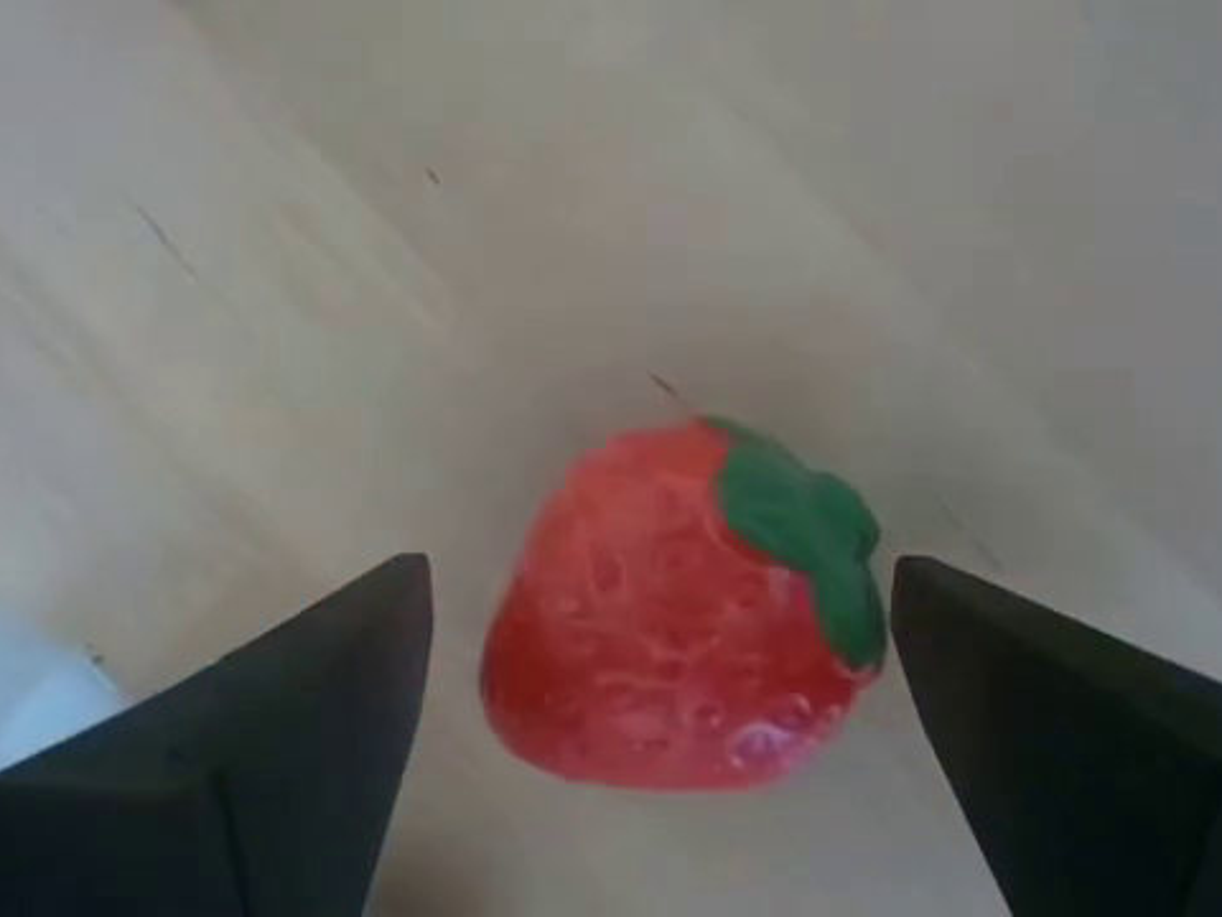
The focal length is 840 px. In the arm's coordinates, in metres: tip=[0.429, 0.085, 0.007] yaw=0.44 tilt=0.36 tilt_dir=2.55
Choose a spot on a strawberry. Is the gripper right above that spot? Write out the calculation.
Strawberry: pixel (683, 640)
Going straight down, the gripper lands at: (694, 599)
Offset right in the image ~ 0.001 m
Offset up in the image ~ 0.000 m
Image right, in the arm's axes = (cos(yaw), sin(yaw)) = (cos(0.44), sin(0.44)) = (0.905, 0.426)
Image up, in the arm's axes = (-sin(yaw), cos(yaw)) = (-0.426, 0.905)
Move = offset right * image right + offset up * image up = 0.001 * (0.905, 0.426) + 0.000 * (-0.426, 0.905) = (0.001, 0.000) m
New position = tip + move = (0.429, 0.085) + (0.001, 0.000) = (0.430, 0.085) m
Length of the move = sqrt(0.001**2 + 0.000**2) = 0.001 m
Lined up (within 0.02 m)? 0.001 < 0.02, so yes
